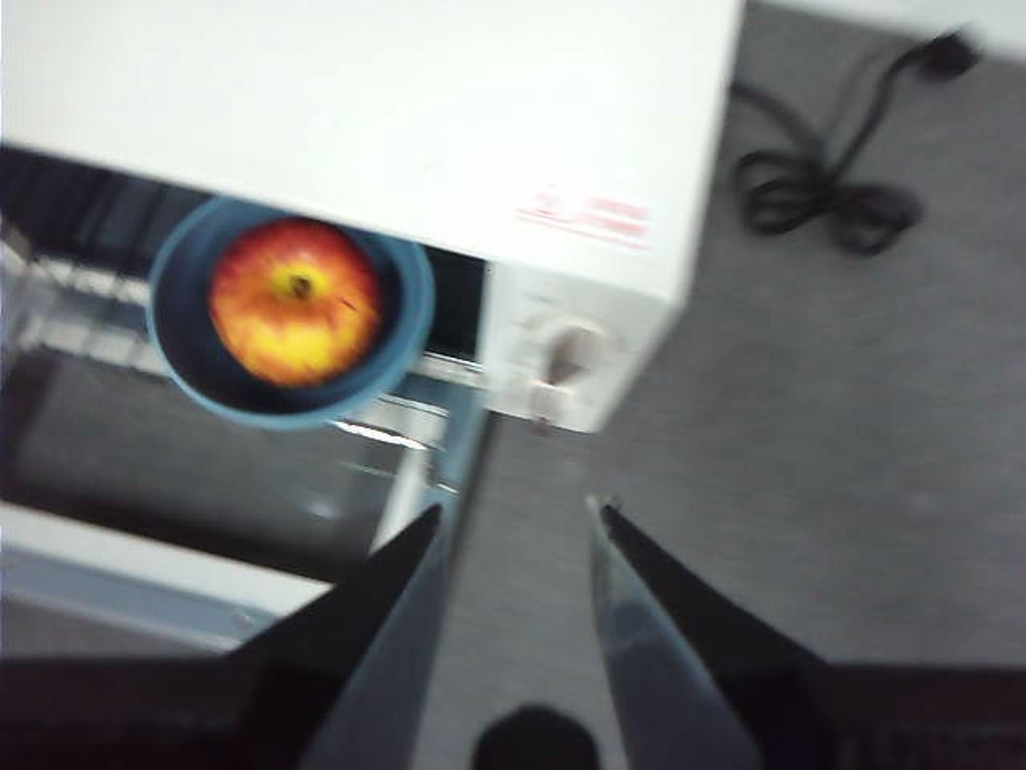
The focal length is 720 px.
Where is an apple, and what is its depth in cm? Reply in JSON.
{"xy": [294, 300], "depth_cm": 30.6}
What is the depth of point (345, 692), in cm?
7.8
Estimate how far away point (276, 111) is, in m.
0.265
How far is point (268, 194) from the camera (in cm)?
25.5
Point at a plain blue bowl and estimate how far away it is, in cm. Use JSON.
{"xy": [201, 364], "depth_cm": 31.3}
